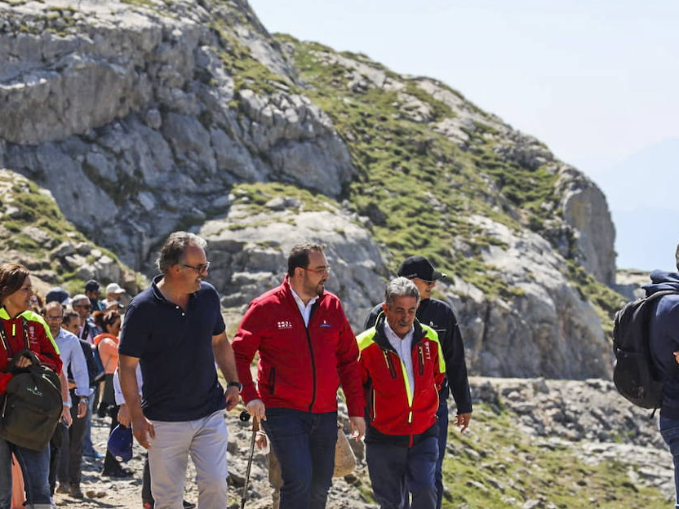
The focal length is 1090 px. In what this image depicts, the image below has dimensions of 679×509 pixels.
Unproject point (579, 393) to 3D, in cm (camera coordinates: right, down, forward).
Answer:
(1021, 596, 4711)

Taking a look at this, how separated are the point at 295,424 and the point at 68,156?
3730cm

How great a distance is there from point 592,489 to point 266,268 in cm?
1462

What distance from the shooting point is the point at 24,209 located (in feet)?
124

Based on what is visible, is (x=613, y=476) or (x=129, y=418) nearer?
(x=129, y=418)

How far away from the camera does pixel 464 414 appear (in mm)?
11032

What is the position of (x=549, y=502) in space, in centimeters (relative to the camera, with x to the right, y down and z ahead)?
(593, 702, 3095)

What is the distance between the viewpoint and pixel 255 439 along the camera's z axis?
31.0 ft

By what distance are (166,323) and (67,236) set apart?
98.6ft

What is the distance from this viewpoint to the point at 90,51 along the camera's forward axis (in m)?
46.3

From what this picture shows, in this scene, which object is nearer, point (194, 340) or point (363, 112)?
point (194, 340)

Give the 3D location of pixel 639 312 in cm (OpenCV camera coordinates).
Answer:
(231, 45, 858)

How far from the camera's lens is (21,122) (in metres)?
43.8

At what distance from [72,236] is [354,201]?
66.8 ft

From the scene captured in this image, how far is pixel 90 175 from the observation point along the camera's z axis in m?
44.8

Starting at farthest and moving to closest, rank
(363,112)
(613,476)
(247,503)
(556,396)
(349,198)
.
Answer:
(363,112)
(349,198)
(556,396)
(613,476)
(247,503)

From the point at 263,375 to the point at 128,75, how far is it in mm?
39563

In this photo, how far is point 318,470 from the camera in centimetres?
963

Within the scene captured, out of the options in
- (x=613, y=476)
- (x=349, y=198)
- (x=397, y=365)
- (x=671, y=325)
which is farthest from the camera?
(x=349, y=198)

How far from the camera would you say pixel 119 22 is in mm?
47877

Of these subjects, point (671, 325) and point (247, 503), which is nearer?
point (671, 325)

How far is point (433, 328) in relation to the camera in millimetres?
11314

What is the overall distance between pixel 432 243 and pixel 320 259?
44.9 m
